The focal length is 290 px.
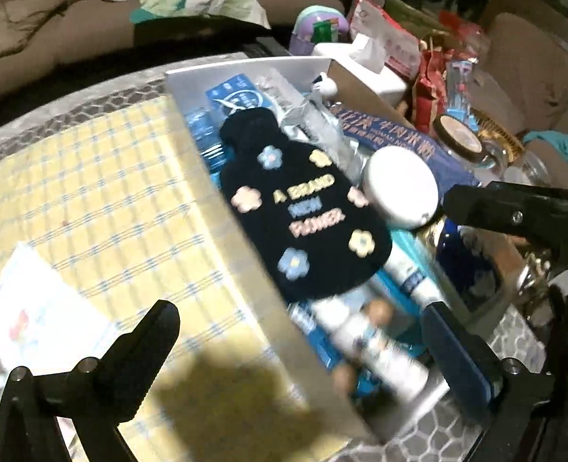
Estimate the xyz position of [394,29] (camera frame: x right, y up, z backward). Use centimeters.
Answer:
(18.7, 35.0, -38.9)

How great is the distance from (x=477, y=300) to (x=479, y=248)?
0.177 ft

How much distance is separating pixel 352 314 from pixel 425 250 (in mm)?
111

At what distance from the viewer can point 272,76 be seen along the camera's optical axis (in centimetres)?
32.6

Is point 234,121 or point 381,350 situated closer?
point 381,350

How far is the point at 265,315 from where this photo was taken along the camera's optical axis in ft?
0.739

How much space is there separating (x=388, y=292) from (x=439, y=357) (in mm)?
146

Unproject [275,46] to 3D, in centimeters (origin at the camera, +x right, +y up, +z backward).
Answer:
(-2.3, 39.5, -53.4)

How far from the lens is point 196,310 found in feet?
0.869

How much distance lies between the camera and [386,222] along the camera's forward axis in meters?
0.238

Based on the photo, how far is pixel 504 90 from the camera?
1060mm

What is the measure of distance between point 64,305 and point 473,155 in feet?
1.738

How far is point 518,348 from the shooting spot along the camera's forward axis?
0.297 metres

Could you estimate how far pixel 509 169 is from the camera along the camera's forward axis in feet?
1.194

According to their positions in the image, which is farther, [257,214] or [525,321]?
[525,321]

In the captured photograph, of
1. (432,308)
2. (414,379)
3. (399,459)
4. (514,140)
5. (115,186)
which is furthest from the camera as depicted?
(514,140)

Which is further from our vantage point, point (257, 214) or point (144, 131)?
point (144, 131)

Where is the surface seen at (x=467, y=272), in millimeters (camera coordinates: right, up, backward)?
(171, -40, -232)

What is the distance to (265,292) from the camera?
0.194 metres

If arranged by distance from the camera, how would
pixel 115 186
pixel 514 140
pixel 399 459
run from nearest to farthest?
pixel 399 459 → pixel 115 186 → pixel 514 140

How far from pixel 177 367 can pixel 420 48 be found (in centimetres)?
52.5

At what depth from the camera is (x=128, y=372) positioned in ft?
0.228

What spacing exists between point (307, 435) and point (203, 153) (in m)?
0.291
